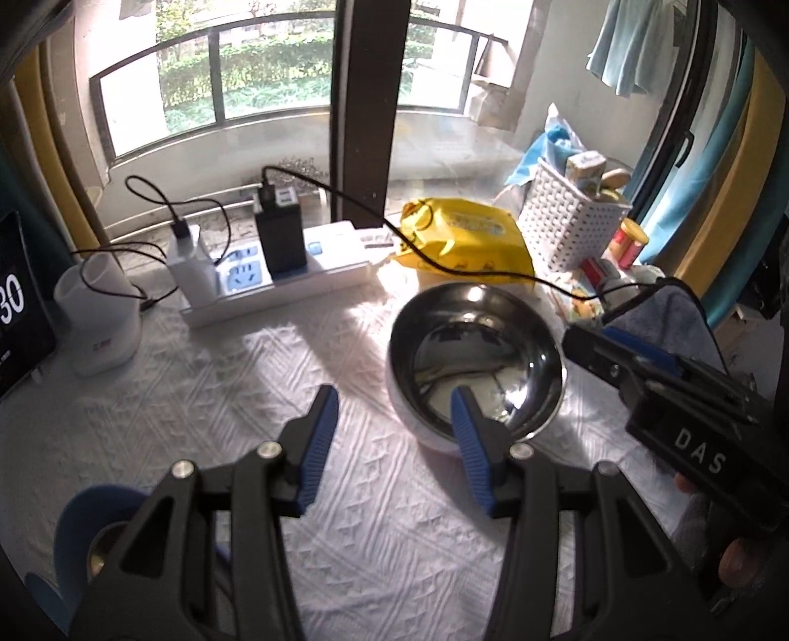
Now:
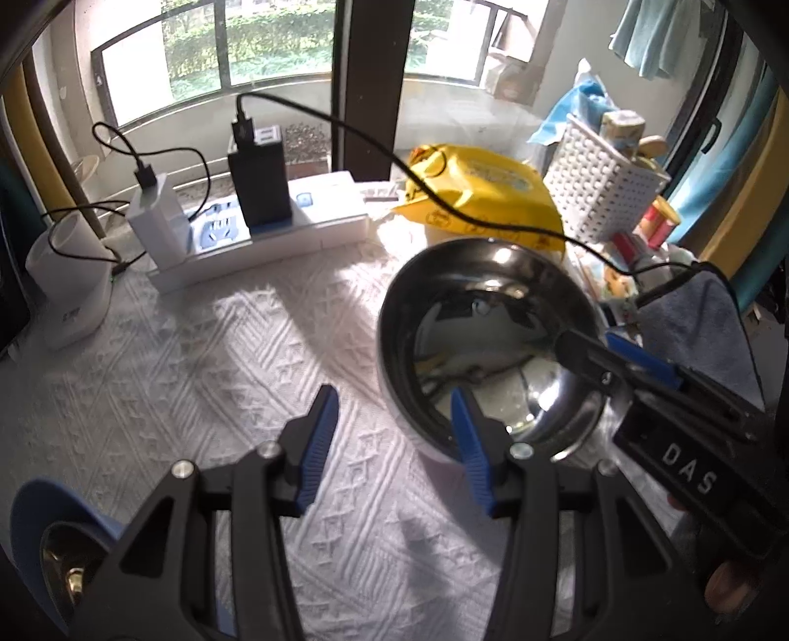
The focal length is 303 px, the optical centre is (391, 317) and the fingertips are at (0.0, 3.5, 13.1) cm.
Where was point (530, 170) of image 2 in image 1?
[505, 214]
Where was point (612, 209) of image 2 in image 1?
[578, 241]
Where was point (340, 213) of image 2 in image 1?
[347, 261]
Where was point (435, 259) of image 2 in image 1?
[426, 299]
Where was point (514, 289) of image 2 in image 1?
[485, 318]
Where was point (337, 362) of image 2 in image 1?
[351, 383]
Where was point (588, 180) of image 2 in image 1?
[556, 217]
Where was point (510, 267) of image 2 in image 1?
[481, 303]
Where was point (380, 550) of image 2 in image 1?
[393, 531]
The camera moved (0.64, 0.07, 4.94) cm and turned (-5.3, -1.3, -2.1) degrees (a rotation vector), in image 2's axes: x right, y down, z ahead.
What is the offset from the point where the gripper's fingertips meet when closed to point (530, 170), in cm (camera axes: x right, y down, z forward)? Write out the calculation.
Match in image 1: (505, 214)
Lens distortion: too large to triangulate
Depth by eye ≈ 22.2 cm
Right of the camera ≈ 12.1 cm
Down from the camera ≈ -12.9 cm
From the fingertips = (right, down, depth) - fingertips = (12.1, -12.9, 22.2) - (0.0, 3.5, 13.1) = (12.1, -16.4, 9.1) cm
Between the fingers? no
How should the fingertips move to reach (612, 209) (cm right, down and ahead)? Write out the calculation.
Match in image 1: (578, 241)
Lens distortion: too large to triangulate
Depth by eye ≈ 21.3 cm
Right of the camera ≈ 20.6 cm
Down from the camera ≈ -10.1 cm
From the fingertips = (right, down, depth) - fingertips = (20.6, -10.1, 21.3) - (0.0, 3.5, 13.1) = (20.6, -13.6, 8.2) cm
Between the fingers? no
